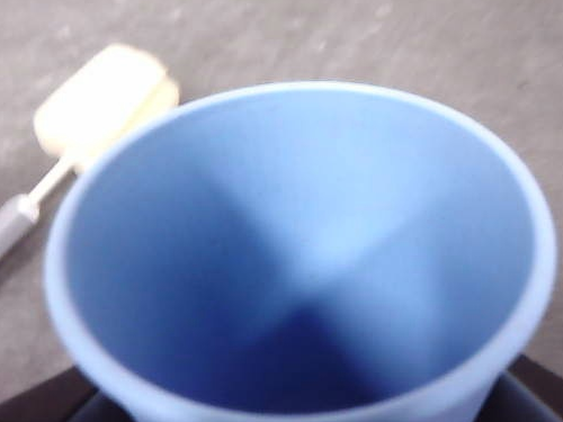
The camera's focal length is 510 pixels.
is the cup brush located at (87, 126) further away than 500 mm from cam No.
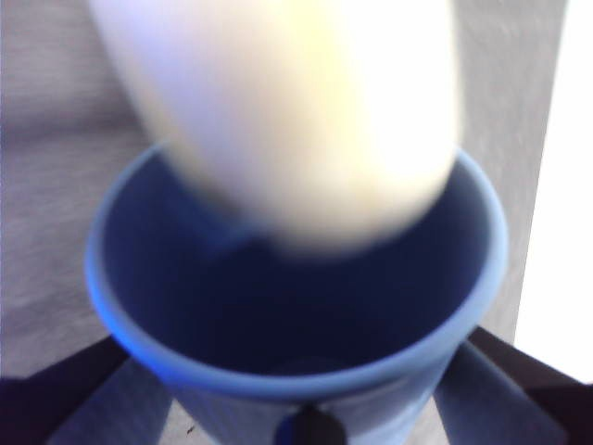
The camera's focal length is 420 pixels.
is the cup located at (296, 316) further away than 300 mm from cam No.
